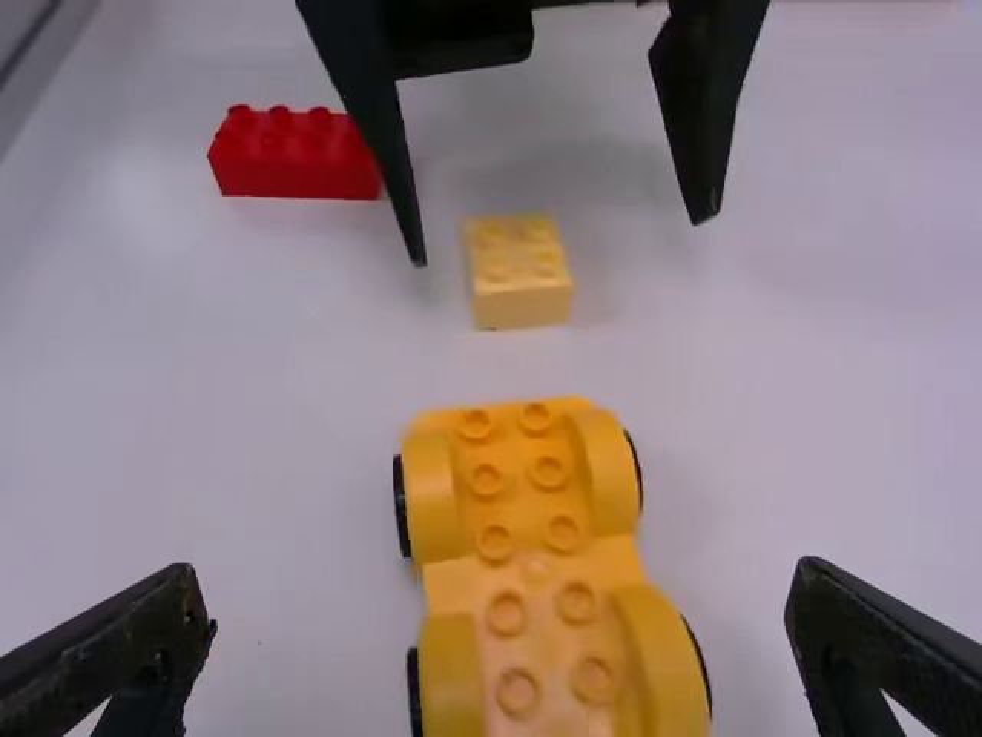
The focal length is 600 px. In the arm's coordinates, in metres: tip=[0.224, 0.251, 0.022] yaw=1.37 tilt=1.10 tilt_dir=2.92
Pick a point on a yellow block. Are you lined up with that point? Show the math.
Yellow block: at (550, 641)
Where the gripper would land, going straight down: (492, 652)
Offset right in the picture ~ 0.012 m
Offset up in the picture ~ 0.002 m
Picture right, in the arm's axes = (cos(yaw), sin(yaw)) = (cos(1.37), sin(1.37)) = (0.199, 0.980)
Picture up, in the arm's axes = (-sin(yaw), cos(yaw)) = (-0.980, 0.199)
Move = offset right * picture right + offset up * picture up = 0.012 * (0.199, 0.980) + 0.002 * (-0.980, 0.199) = (0.000, 0.012) m
Target = tip + move = (0.224, 0.251) + (0.000, 0.012) = (0.224, 0.263) m
Length of the move = sqrt(0.000**2 + 0.012**2) = 0.012 m
Lined up (within 0.02 m)? 0.012 < 0.02, so yes
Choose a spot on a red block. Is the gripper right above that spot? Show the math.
Red block: at (278, 152)
Where the gripper would land, going straight down: (492, 652)
Offset right in the picture ~ -0.082 m
Offset up in the picture ~ 0.177 m
Picture right, in the arm's axes = (cos(yaw), sin(yaw)) = (cos(1.37), sin(1.37)) = (0.199, 0.980)
Picture up, in the arm's axes = (-sin(yaw), cos(yaw)) = (-0.980, 0.199)
Move = offset right * picture right + offset up * picture up = -0.082 * (0.199, 0.980) + 0.177 * (-0.980, 0.199) = (-0.190, -0.045) m
Target = tip + move = (0.224, 0.251) + (-0.190, -0.045) = (0.034, 0.206) m
Length of the move = sqrt((-0.190)**2 + (-0.045)**2) = 0.195 m
Lined up (within 0.02 m)? 0.195 >= 0.02, so no
